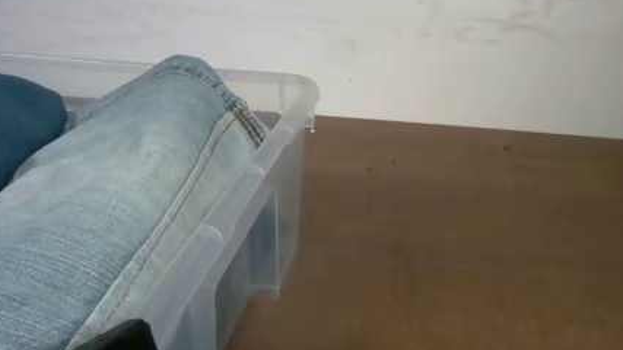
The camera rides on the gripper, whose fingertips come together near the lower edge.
The container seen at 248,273 is positioned to the gripper's left.
Horizontally, the blue garment seen at 44,270 is offset from the gripper to the left.
The forward distance from the fingertips along the approach axis to the blue garment seen at 44,270 is 8 cm.
Along the camera's viewing axis, the container is 33 cm out.
